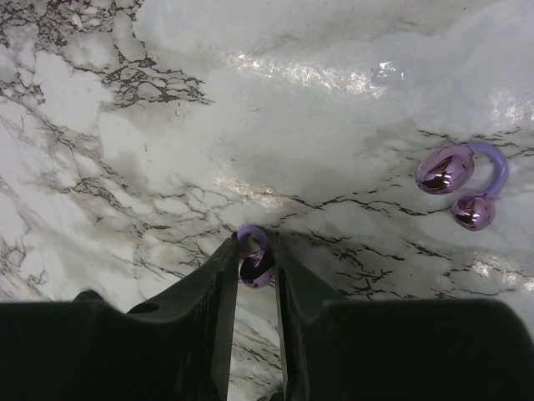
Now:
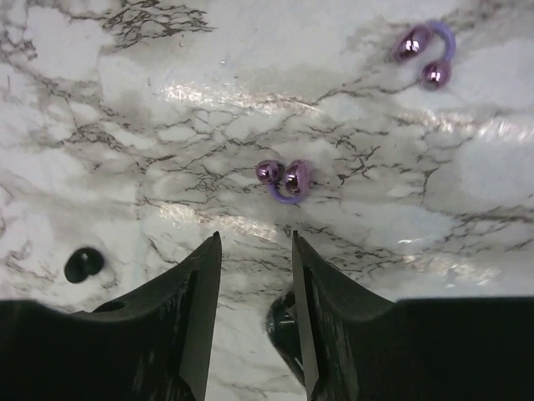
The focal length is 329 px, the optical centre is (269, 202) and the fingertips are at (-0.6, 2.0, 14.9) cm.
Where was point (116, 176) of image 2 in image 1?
[115, 233]
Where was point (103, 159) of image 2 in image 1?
[104, 214]
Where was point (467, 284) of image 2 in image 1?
out of view
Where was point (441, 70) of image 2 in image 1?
[482, 208]
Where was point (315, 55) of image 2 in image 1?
[324, 152]
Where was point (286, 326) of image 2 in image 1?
out of view
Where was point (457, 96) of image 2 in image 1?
[502, 236]
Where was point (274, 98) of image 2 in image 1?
[274, 192]
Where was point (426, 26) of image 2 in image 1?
[469, 146]
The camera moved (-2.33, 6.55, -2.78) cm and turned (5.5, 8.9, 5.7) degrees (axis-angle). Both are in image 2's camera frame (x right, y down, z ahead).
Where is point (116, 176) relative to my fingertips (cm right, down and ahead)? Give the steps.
Same point in image 1: (115, 233)
Lens distortion: small
Without the rotation = (115, 233) rotated by (-5.5, -8.9, -5.7) degrees = (50, 289)
Parallax in y = 289 - 176 = 113 px
Pixels from centre = 289 - 202 = 87 px
Depth = (focal length × move down - pixels from centre × move ahead) / parallax = (329 × 6.55 - 87 × (-2.78)) / 113 = (2154.95 - (-241.86)) / 113 = 2396.81 / 113 = 21.2 cm
Right of the camera = (x - centre x) × depth / focal length = (116 - 269) × 21.2 / 329 = -9.9 cm
Down from the camera = (y - centre y) × depth / focal length = (176 - 202) × 21.2 / 329 = -1.7 cm
From the fingertips = (right, down, depth) - fingertips = (-9.9, -1.7, 21.2) - (-0.6, 2.0, 14.9) = (-9.3, -3.7, 6.3) cm
Is that point where the fingertips would close? no
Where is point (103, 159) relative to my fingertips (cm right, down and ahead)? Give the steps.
Same point in image 1: (104, 214)
Lens distortion: small
Without the rotation = (104, 214) rotated by (-5.5, -8.9, -5.7) degrees = (36, 270)
Parallax in y = 270 - 159 = 111 px
Pixels from centre = 270 - 202 = 68 px
Depth = (focal length × move down - pixels from centre × move ahead) / parallax = (329 × 6.55 - 68 × (-2.78)) / 111 = (2154.95 - (-189.04)) / 111 = 2343.99 / 111 = 21.1 cm
Right of the camera ≈ -10.8 cm
Down from the camera ≈ -2.7 cm
From the fingertips = (right, down, depth) - fingertips = (-10.8, -2.7, 21.1) - (-0.6, 2.0, 14.9) = (-10.2, -4.7, 6.2) cm
Is that point where the fingertips would close? no
